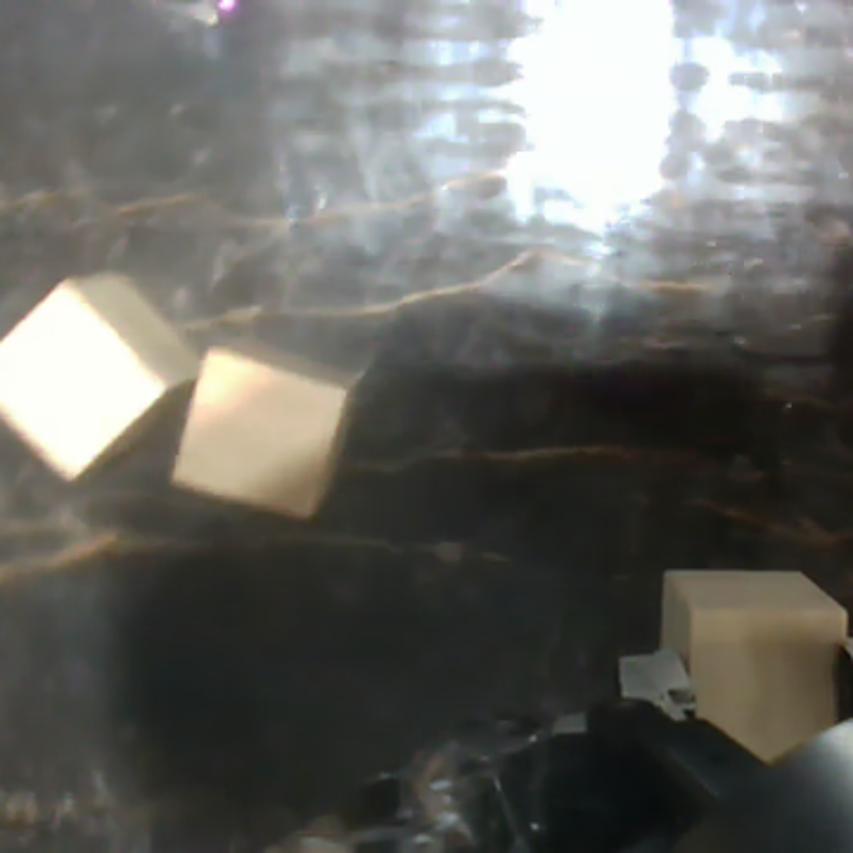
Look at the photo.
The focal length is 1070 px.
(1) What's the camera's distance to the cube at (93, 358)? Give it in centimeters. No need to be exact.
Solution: 22 centimeters
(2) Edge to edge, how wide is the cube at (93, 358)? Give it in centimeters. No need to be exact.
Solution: 4 centimeters
